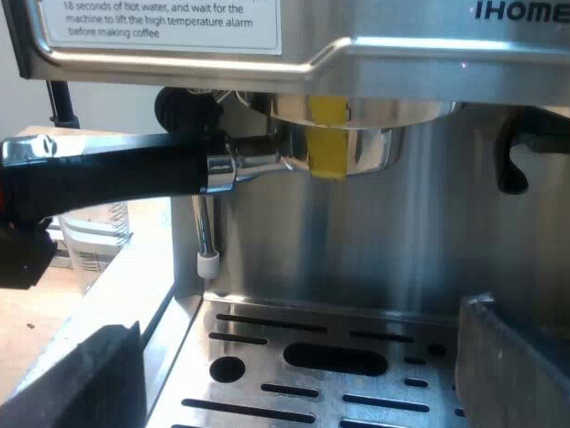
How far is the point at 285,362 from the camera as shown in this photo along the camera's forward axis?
30.2cm

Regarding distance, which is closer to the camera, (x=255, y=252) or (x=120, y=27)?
(x=120, y=27)

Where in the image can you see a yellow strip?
[326,137]

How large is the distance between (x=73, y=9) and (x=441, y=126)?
0.592 feet

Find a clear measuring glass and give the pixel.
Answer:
[94, 237]

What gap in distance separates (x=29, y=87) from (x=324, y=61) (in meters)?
1.075

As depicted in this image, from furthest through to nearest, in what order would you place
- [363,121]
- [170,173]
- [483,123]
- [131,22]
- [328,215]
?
[328,215] → [483,123] → [170,173] → [363,121] → [131,22]

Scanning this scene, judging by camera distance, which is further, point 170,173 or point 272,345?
point 272,345

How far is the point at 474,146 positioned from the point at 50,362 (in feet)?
0.829

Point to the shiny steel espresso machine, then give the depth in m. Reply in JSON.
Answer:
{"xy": [401, 231], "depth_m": 0.309}

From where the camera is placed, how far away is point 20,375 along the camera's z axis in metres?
0.371

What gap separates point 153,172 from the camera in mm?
221

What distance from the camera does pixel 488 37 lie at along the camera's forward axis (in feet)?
0.483

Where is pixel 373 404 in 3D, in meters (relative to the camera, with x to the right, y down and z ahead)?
(0.044, 0.095, 0.278)

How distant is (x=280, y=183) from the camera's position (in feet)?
0.999

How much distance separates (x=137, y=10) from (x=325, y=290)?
21.3 cm

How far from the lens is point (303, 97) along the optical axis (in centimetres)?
18.5

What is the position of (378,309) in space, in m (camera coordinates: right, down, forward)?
(0.056, 0.057, 0.334)

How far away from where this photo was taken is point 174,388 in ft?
0.941

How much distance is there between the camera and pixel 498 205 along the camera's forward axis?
0.294 metres
